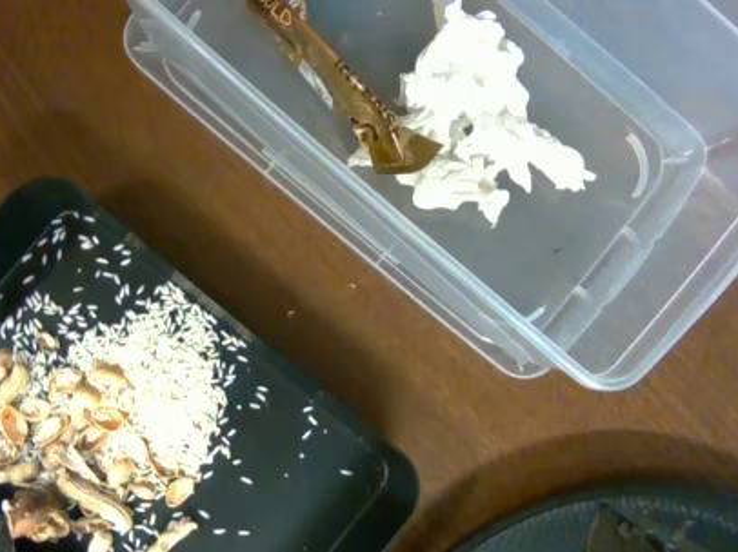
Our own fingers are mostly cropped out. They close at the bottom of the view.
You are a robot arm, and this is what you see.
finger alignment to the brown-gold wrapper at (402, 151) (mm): 51 to the right and 20 up
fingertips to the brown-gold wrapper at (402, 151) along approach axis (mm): 251
